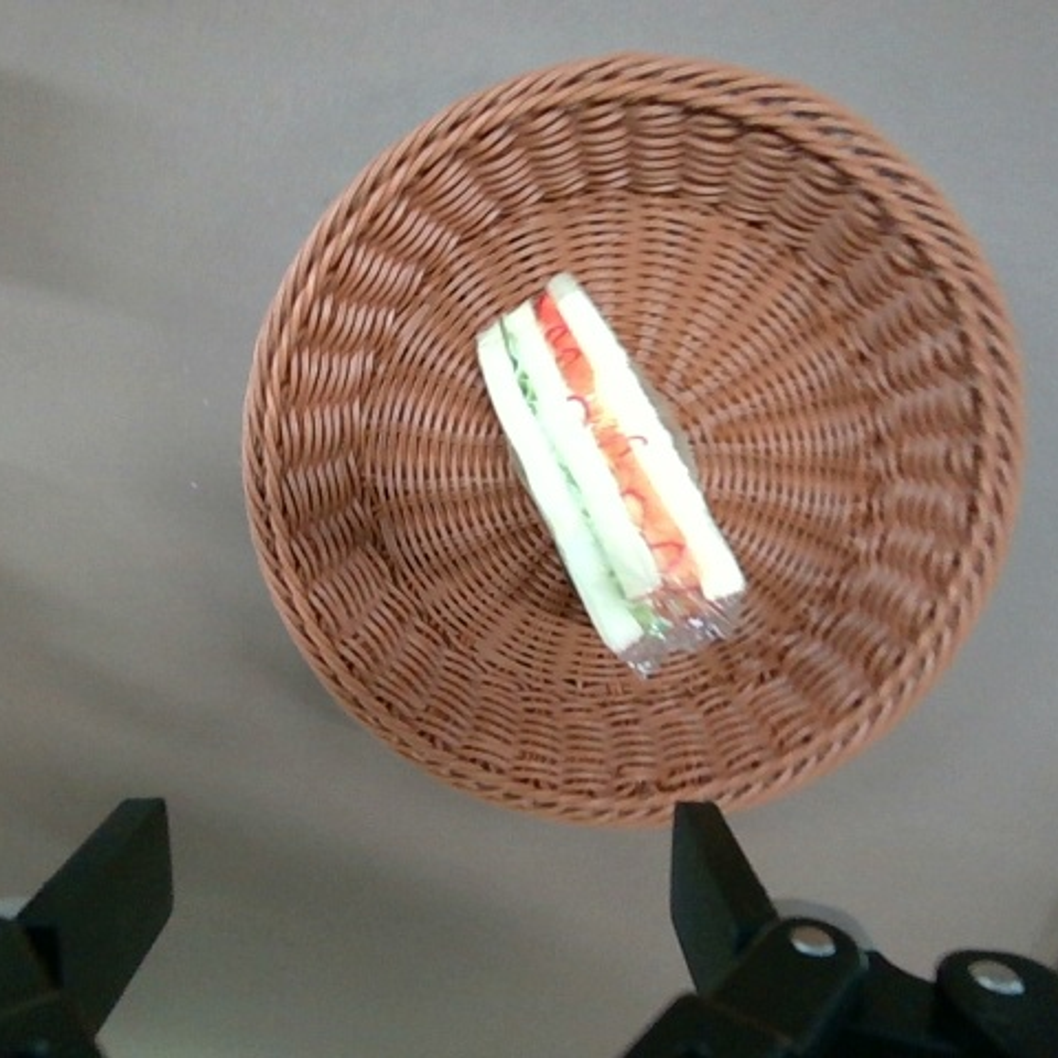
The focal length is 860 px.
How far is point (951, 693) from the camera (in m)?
0.390
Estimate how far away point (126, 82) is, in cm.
36.2
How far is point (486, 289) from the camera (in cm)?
35.5
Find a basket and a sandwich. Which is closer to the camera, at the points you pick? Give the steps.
Basket: pixel (340, 474), depth ≈ 36.9 cm
Sandwich: pixel (607, 483), depth ≈ 28.0 cm
Compare the depths: 28.0 < 36.9
Answer: sandwich
